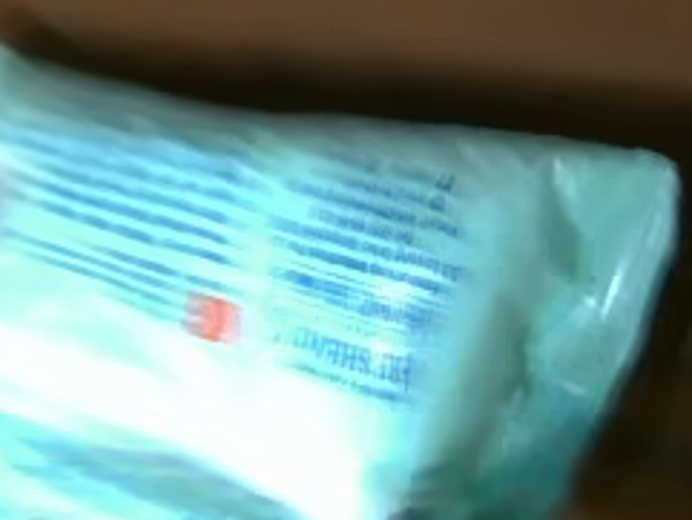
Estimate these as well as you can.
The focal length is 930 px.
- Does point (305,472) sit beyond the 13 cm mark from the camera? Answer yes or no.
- No.
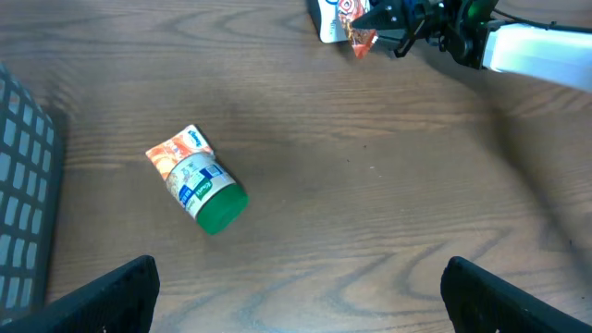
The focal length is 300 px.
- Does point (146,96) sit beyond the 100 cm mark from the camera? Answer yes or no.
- No.
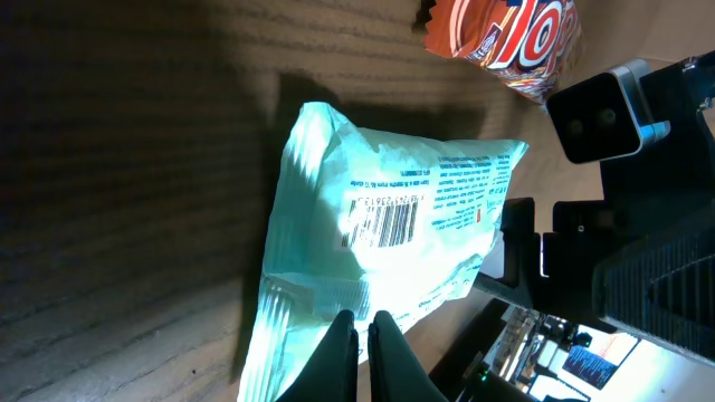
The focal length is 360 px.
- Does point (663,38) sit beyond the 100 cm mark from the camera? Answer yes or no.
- No.
